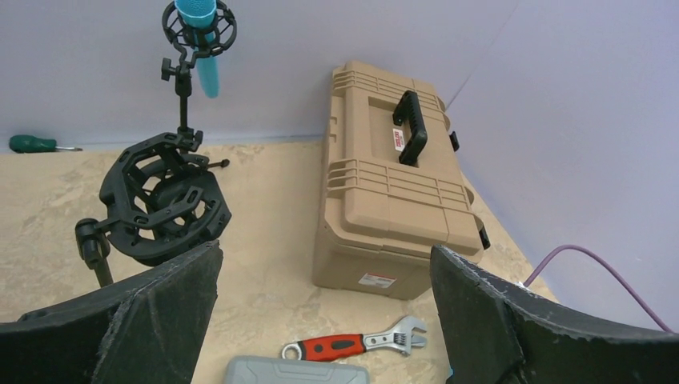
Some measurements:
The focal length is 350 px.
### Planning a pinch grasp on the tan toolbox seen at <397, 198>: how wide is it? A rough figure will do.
It's about 23 cm across.

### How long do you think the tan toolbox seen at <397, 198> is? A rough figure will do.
I make the tan toolbox seen at <397, 198> about 45 cm.

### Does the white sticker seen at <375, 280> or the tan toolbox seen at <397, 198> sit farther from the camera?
The white sticker is the more distant one.

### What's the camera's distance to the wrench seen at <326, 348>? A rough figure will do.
52 cm from the camera.

